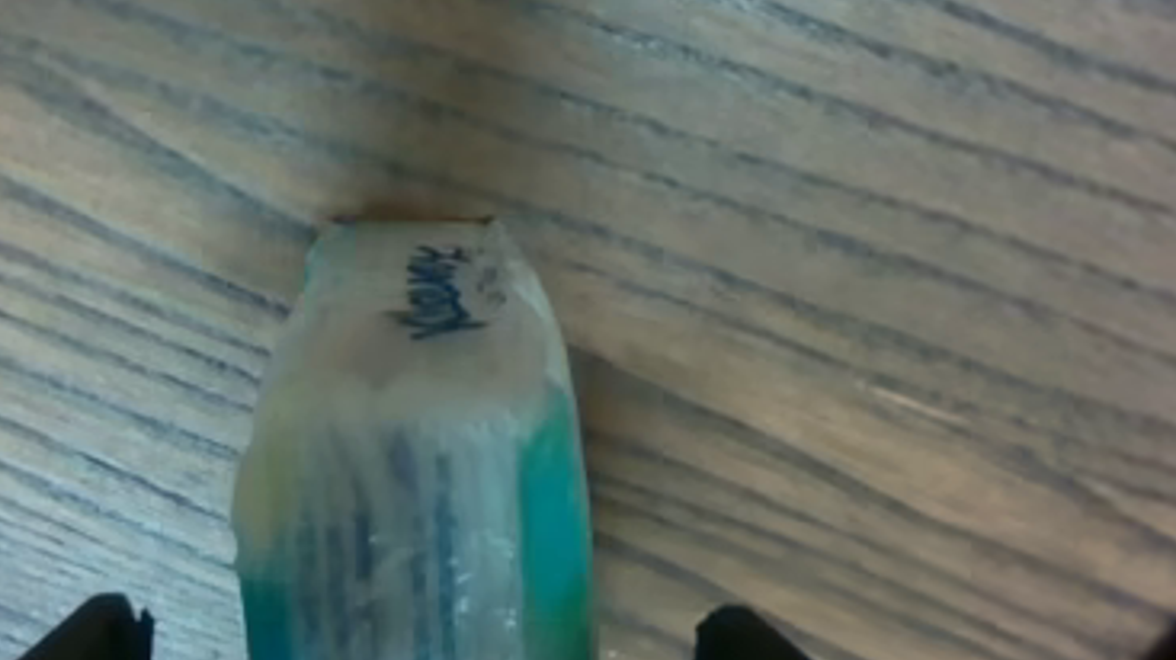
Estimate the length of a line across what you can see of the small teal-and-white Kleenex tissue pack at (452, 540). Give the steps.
True size ~ 2.8 cm
Endpoints: (239, 548), (588, 535)
Size in the image = sqrt((588 - 239)**2 + (548 - 535)**2) = 349 px
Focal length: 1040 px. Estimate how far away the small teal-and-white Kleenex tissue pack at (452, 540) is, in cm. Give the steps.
Depth = focal length * true size / size in the image = 1040 * 2.8 / 349 = 8.3 cm
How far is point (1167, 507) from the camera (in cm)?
13.5
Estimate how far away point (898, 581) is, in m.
0.138
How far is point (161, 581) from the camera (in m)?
0.140
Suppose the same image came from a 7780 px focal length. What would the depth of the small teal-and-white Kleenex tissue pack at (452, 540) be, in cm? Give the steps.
Depth = focal length * true size / size in the image = 7780 * 2.8 / 349 = 62.4 cm
